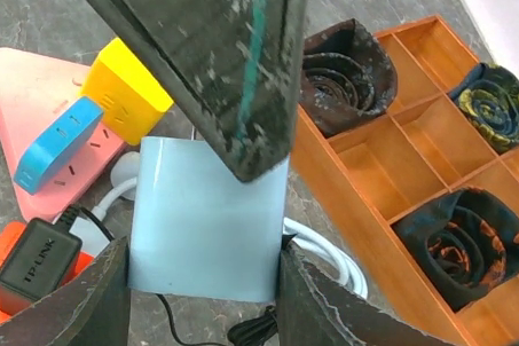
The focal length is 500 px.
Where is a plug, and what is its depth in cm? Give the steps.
Position in the image: (56, 146)
Edges: (18, 184), (97, 105)
Apparent span = √((97 - 18)² + (184 - 105)²) = 112 px
Real span ≈ 6.9 cm
Distance from the camera = focal length · real span / apparent span = 500 · 6.9 / 112 = 30.8 cm
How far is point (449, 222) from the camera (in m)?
0.41
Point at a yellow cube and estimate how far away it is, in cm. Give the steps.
Position in the image: (123, 88)
Edges: (94, 62), (153, 127)
Apparent span = √((153 - 94)² + (127 - 62)²) = 88 px
Real span ≈ 5.9 cm
Distance from the camera = focal length · real span / apparent span = 500 · 5.9 / 88 = 33.5 cm
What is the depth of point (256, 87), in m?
0.10
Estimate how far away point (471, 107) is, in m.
0.48
